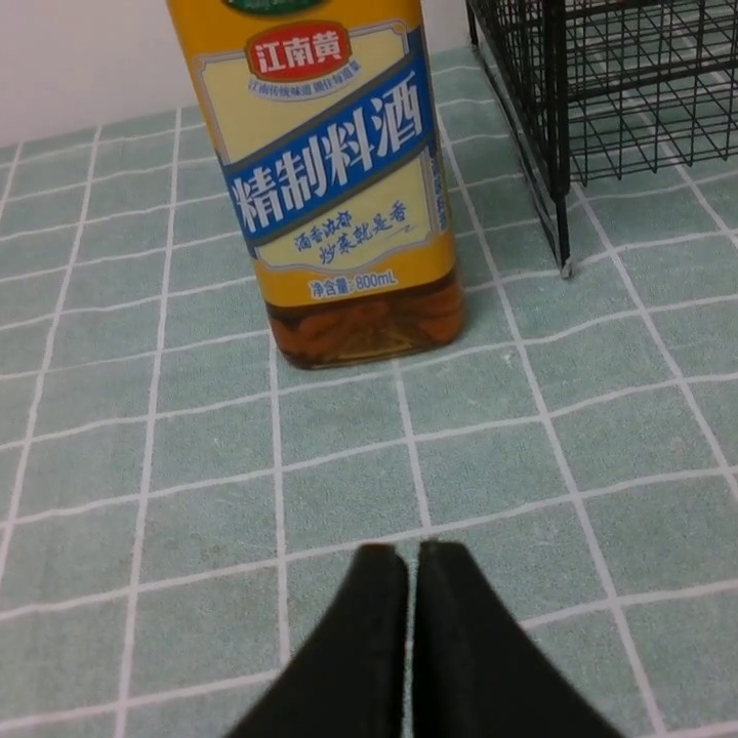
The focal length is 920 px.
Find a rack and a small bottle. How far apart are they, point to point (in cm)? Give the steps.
Rack: at (644, 85), depth ≈ 46.4 cm
Small bottle: at (311, 73), depth ≈ 28.3 cm
Difference in the image plane ≈ 16.0 cm
Depth difference = 46.4 − 28.3 = 18.1 cm
Distance = √(difference in the image plane² + depth difference²) = √(16.0² + 18.1²) = 24.2 cm
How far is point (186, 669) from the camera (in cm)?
26.7
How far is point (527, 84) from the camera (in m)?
0.41
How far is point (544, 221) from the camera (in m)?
0.40
